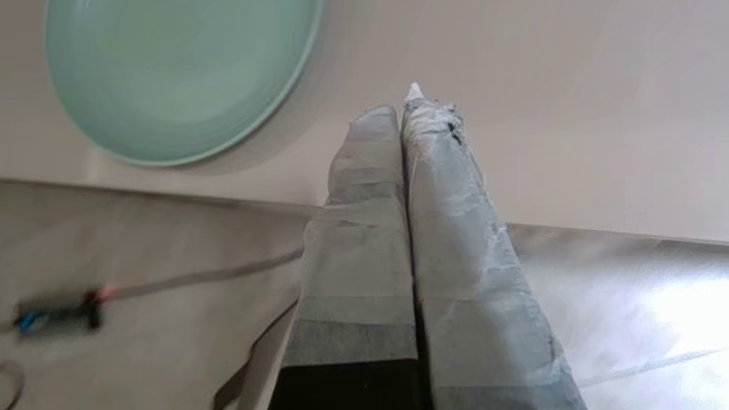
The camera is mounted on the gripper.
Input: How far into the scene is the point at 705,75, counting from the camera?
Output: roughly 29.2 centimeters
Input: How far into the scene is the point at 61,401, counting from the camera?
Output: roughly 121.1 centimeters
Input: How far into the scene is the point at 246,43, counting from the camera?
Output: roughly 36.7 centimeters
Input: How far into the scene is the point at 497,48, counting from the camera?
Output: roughly 32.2 centimeters
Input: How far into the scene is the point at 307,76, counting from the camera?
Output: roughly 35.3 centimeters
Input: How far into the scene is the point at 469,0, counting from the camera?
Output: roughly 32.8 centimeters
